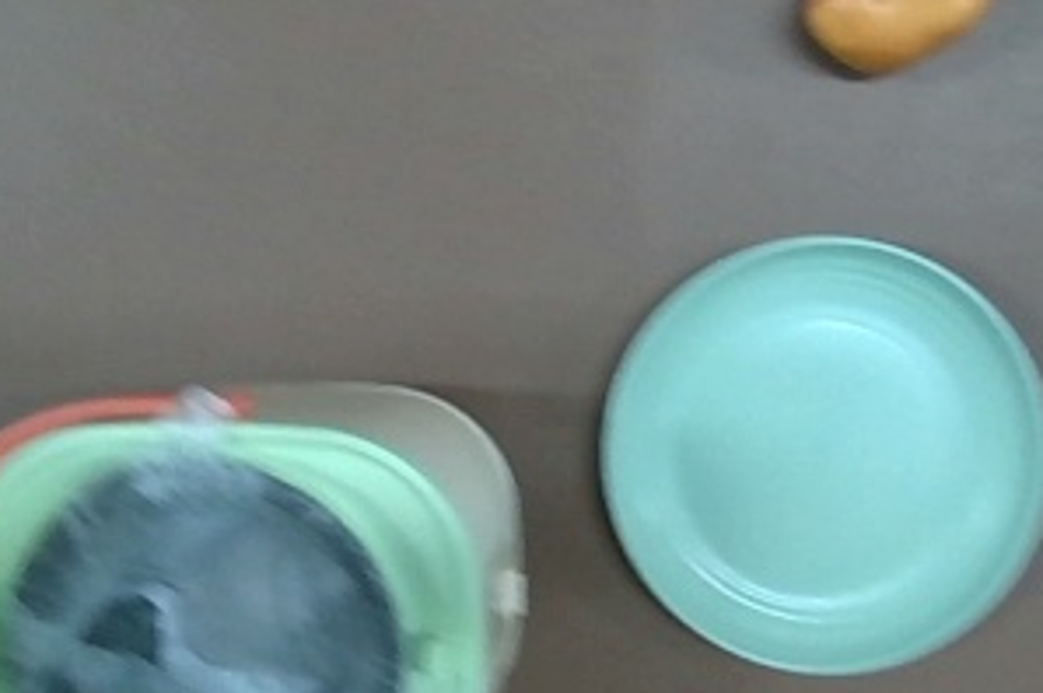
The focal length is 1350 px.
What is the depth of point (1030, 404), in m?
0.605
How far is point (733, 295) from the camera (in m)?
0.614
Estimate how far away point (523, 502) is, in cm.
63.7
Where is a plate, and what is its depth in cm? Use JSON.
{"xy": [831, 463], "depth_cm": 62.5}
